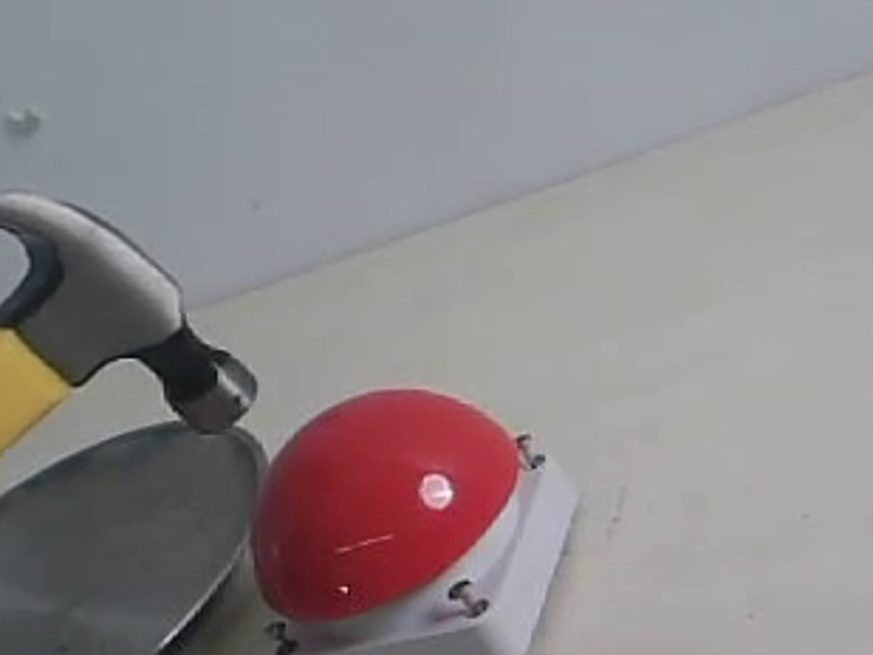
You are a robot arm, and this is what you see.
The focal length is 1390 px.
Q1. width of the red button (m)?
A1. Best guess: 0.09 m.

